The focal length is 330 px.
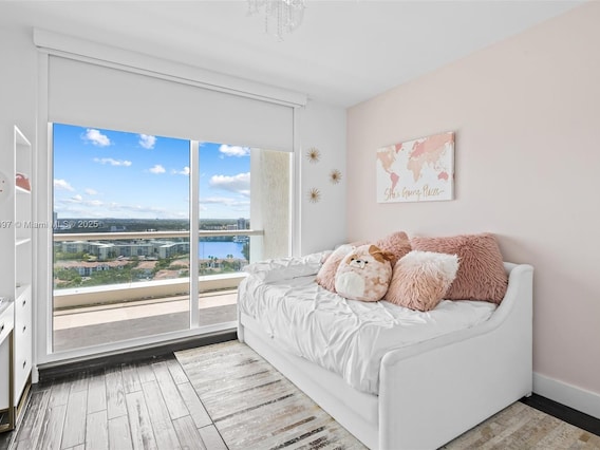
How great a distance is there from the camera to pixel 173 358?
112 inches

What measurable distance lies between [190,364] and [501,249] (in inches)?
101

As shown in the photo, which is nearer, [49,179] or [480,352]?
[480,352]

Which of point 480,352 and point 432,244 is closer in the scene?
point 480,352

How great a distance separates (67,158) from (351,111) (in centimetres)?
285

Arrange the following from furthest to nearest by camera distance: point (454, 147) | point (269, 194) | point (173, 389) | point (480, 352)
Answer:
point (269, 194) > point (454, 147) > point (173, 389) > point (480, 352)

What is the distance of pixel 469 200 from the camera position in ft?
8.70

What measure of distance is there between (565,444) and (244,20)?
122 inches

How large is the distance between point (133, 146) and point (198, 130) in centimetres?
56

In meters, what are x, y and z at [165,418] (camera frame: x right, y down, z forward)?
(-0.81, 1.16, 1.99)

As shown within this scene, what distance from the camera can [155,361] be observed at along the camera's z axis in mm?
2783

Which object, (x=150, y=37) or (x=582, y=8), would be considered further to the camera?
(x=150, y=37)

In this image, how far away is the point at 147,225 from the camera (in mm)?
2979

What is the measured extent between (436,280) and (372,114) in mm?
2119

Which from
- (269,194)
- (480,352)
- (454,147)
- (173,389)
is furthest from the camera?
(269,194)

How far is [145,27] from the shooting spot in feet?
7.57

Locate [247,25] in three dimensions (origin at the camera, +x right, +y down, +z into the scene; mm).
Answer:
(-354, -1349, 2255)

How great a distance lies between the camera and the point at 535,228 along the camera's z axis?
2258mm

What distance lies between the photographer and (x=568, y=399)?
209 centimetres

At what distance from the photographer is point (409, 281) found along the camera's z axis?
86.9 inches

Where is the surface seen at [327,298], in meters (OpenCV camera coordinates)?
(0.20, 0.53, 2.38)

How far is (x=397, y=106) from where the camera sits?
3258 millimetres

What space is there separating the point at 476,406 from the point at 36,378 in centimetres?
293
